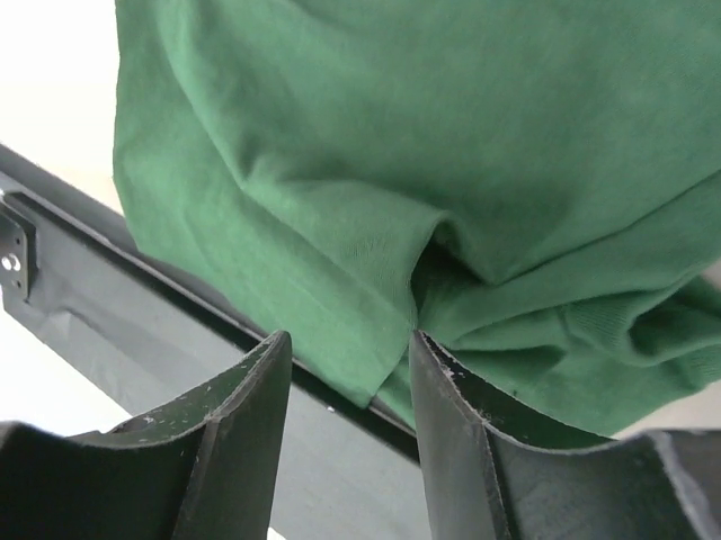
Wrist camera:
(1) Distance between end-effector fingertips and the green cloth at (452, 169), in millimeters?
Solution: Around 84 millimeters.
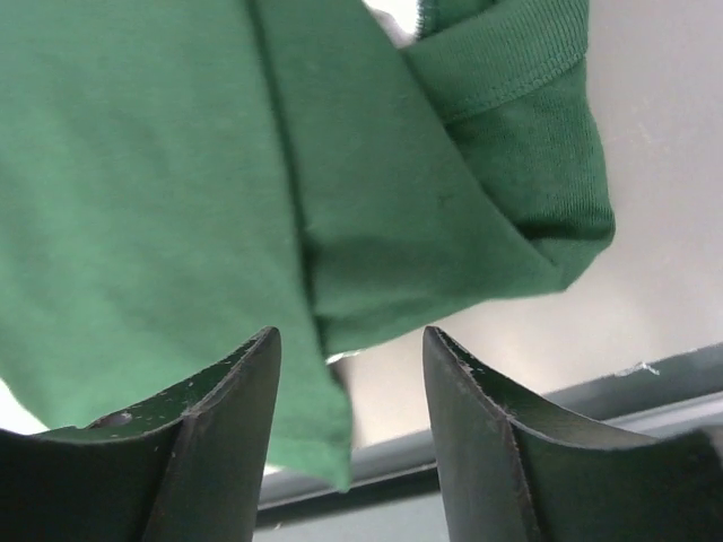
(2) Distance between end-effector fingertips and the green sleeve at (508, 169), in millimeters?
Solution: Around 73 millimeters.
